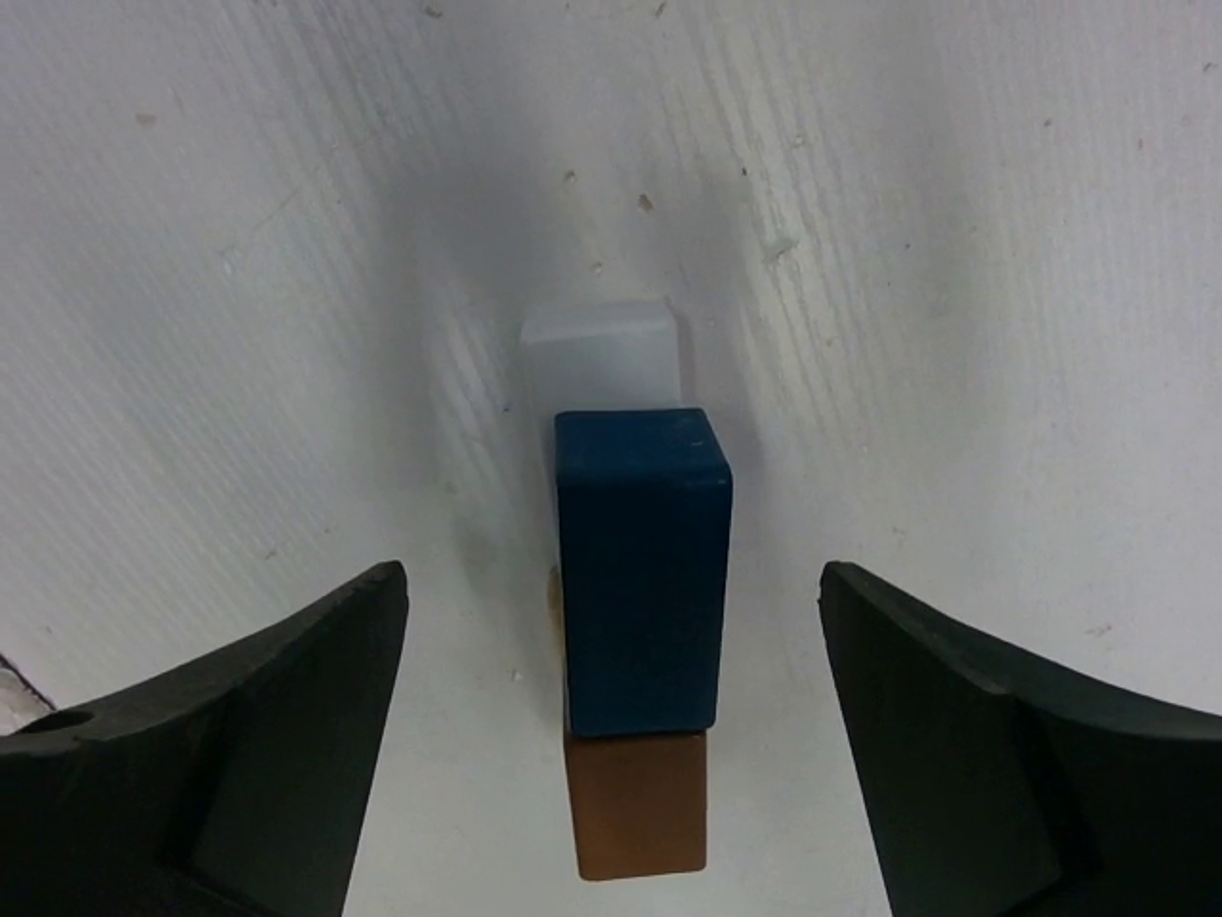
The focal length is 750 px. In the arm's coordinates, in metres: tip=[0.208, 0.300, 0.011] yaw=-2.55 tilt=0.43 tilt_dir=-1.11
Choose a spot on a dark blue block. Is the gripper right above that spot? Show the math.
Dark blue block: pixel (644, 570)
Spot straight below the gripper: (619, 560)
Error right in the picture: about 0.003 m
Error up in the picture: about 0.010 m
Picture right, in the arm's axes = (cos(yaw), sin(yaw)) = (cos(-2.55), sin(-2.55)) = (-0.830, -0.558)
Picture up, in the arm's axes = (-sin(yaw), cos(yaw)) = (0.558, -0.830)
Move = error right * picture right + error up * picture up = 0.003 * (-0.830, -0.558) + 0.010 * (0.558, -0.830) = (0.003, -0.010) m
Goal = tip + move = (0.208, 0.300) + (0.003, -0.010) = (0.211, 0.290) m
Distance to move = sqrt(0.003^2 + (-0.010)^2) = 0.010 m
Lined up (within 0.02 m)? 0.010 < 0.02, so yes
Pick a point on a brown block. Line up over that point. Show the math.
Brown block: pixel (640, 831)
Spot straight below the gripper: (619, 560)
Error right in the picture: about 0.003 m
Error up in the picture: about -0.056 m
Picture right, in the arm's axes = (cos(yaw), sin(yaw)) = (cos(-2.55), sin(-2.55)) = (-0.830, -0.558)
Picture up, in the arm's axes = (-sin(yaw), cos(yaw)) = (0.558, -0.830)
Move = error right * picture right + error up * picture up = 0.003 * (-0.830, -0.558) + (-0.056) * (0.558, -0.830) = (-0.034, 0.045) m
Goal = tip + move = (0.208, 0.300) + (-0.034, 0.045) = (0.174, 0.345) m
Distance to move = sqrt((-0.034)^2 + 0.045^2) = 0.056 m
Lined up before moving (within 0.02 m)? 0.056 >= 0.02, so no
